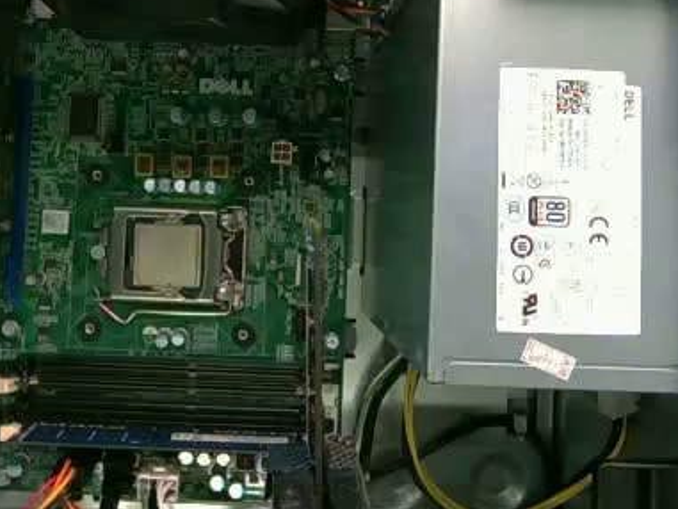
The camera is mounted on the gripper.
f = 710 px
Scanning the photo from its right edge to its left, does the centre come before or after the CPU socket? before
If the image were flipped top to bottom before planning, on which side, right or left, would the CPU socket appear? left
